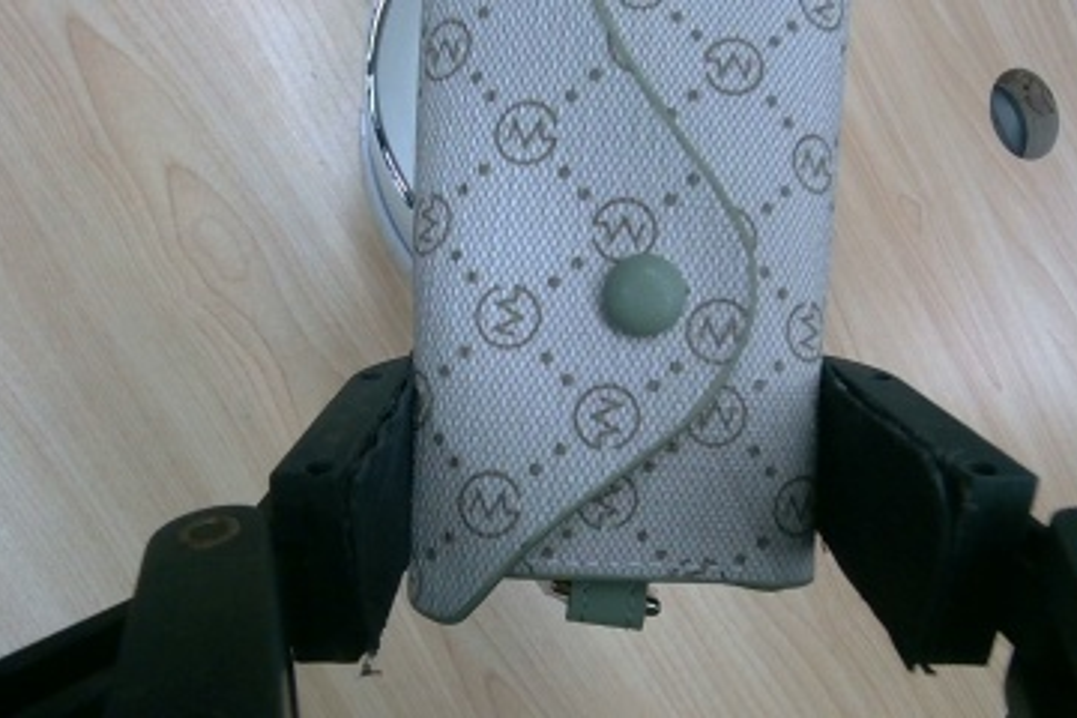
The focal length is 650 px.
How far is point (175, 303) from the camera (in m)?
0.220
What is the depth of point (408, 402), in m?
0.086
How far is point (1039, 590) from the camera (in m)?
0.064
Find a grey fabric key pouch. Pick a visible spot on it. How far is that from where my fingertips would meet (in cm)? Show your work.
Where the fingertips would meet: at (609, 396), depth ≈ 11.2 cm
Grey fabric key pouch: at (632, 118), depth ≈ 8.3 cm
Forward = object depth - fingertip depth = 8.3 - 11.2 = -2.9 cm
Right of the fingertips ≈ 0.1 cm
Down from the fingertips ≈ -3.7 cm
Straight-line distance = sqrt(forward^2 + right^2 + down^2) = sqrt((-2.9)^2 + 0.1^2 + (-3.7)^2) = 4.7 cm
